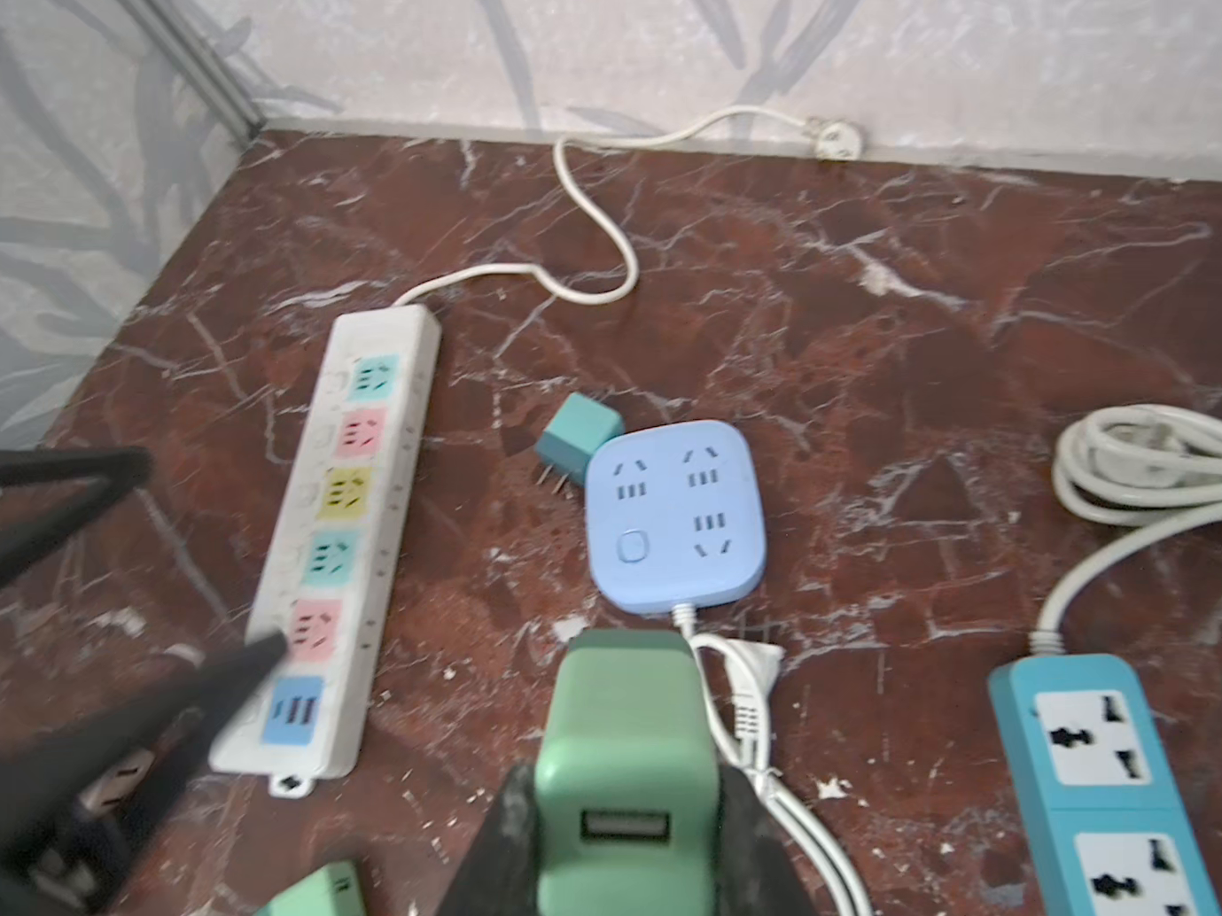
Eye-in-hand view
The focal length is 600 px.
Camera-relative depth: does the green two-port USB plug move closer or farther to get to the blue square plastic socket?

farther

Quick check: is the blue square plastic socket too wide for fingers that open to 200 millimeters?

no

